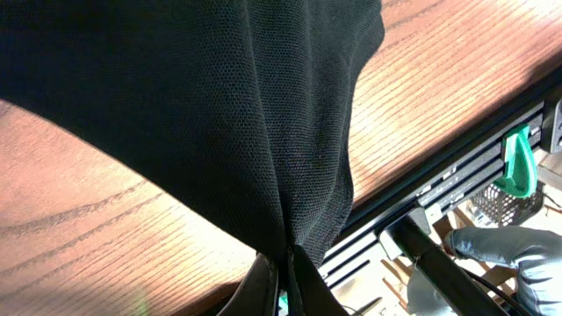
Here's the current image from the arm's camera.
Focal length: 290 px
- Estimate, in the real 3D scene, the distance from pixel x=423, y=21 to the black rail located at x=457, y=167.
- The Euclidean distance from pixel x=423, y=21 to the black rail located at x=457, y=167 measures 5.0 inches.
- Okay, pixel x=16, y=76 versus pixel x=169, y=278: which one's closer to the camera?
- Between pixel x=169, y=278 and pixel x=16, y=76, the nearer to the camera turns out to be pixel x=16, y=76.
- What's the camera depth reading for pixel x=37, y=172?
- The depth of pixel x=37, y=172 is 5.8 inches.
- So how far away from us is pixel x=66, y=233 in this picture?
- Along the camera's viewing axis, pixel x=66, y=233 is 6.7 inches out.
- Of pixel x=108, y=122 and the black rail located at x=457, y=167, which lies nearer to the camera?
- Between pixel x=108, y=122 and the black rail located at x=457, y=167, the one that comes first in depth is pixel x=108, y=122.
- Using depth, how far is pixel x=85, y=46 from pixel x=169, y=278?
- The actual distance between pixel x=85, y=46 and pixel x=169, y=278 is close to 6.6 inches.
- What's the distance between pixel x=108, y=122 and pixel x=37, y=172?
- The segment joining pixel x=108, y=122 and pixel x=37, y=172 has a length of 2.1 inches.
